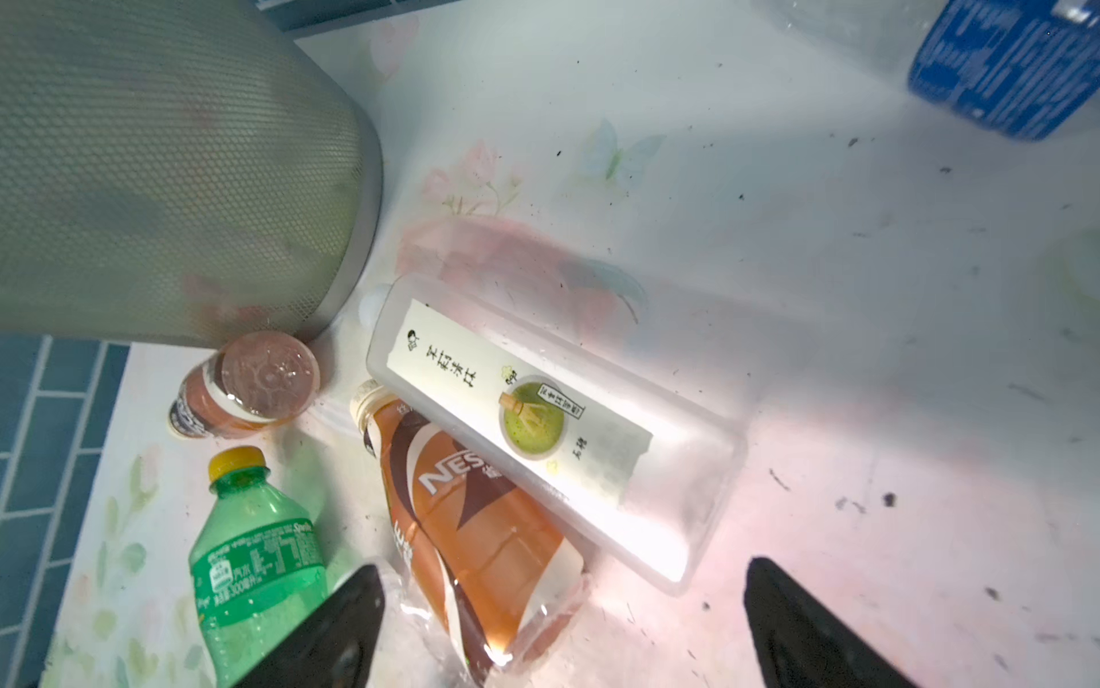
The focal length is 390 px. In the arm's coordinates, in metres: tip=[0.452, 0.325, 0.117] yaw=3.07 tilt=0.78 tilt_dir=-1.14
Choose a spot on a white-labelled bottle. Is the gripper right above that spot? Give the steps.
White-labelled bottle: pixel (553, 434)
Going straight down, the gripper lands at: (646, 515)
Gap right in the picture: about -0.020 m
Gap up in the picture: about 0.034 m
Picture right, in the arm's axes = (cos(yaw), sin(yaw)) = (cos(3.07), sin(3.07)) = (-0.997, 0.072)
Picture up, in the arm's axes = (-sin(yaw), cos(yaw)) = (-0.072, -0.997)
Move = gap right * picture right + gap up * picture up = -0.020 * (-0.997, 0.072) + 0.034 * (-0.072, -0.997) = (0.017, -0.035) m
New position = tip + move = (0.452, 0.325) + (0.017, -0.035) = (0.469, 0.290) m
Distance to move = sqrt(0.017^2 + (-0.035)^2) = 0.039 m
Lined up (within 0.02 m)? 0.039 >= 0.02, so no
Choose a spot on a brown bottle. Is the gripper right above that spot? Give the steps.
Brown bottle: pixel (470, 536)
Going straight down, the gripper lands at: (646, 515)
Gap right in the picture: about -0.055 m
Gap up in the picture: about -0.002 m
Picture right, in the arm's axes = (cos(yaw), sin(yaw)) = (cos(3.07), sin(3.07)) = (-0.997, 0.072)
Picture up, in the arm's axes = (-sin(yaw), cos(yaw)) = (-0.072, -0.997)
Move = gap right * picture right + gap up * picture up = -0.055 * (-0.997, 0.072) + (-0.002) * (-0.072, -0.997) = (0.055, -0.002) m
New position = tip + move = (0.452, 0.325) + (0.055, -0.002) = (0.507, 0.323) m
Distance to move = sqrt(0.055^2 + (-0.002)^2) = 0.055 m
Lined up (within 0.02 m)? 0.055 >= 0.02, so no
